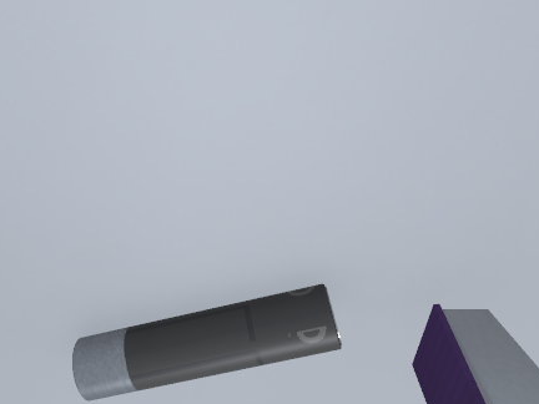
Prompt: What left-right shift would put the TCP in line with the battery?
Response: right: 0.005 m

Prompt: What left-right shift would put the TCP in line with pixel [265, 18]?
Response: right: 0.011 m

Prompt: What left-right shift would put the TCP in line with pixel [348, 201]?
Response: right: 0.026 m

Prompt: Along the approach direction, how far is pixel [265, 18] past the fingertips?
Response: 0.007 m

